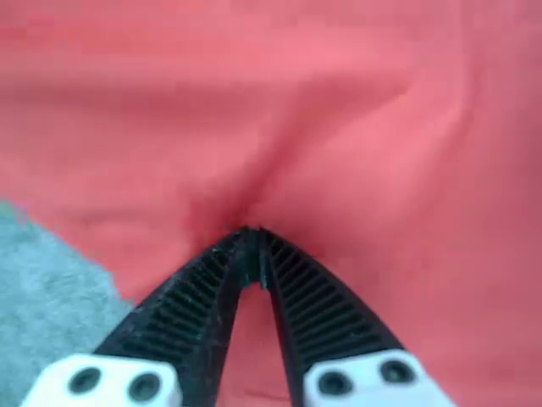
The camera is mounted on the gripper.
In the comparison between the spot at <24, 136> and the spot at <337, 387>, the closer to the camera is the spot at <337, 387>.
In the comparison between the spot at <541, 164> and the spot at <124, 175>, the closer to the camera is the spot at <541, 164>.
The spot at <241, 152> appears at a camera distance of 0.13 metres.
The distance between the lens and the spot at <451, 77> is 0.12 metres.
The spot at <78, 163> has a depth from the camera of 0.14 metres.
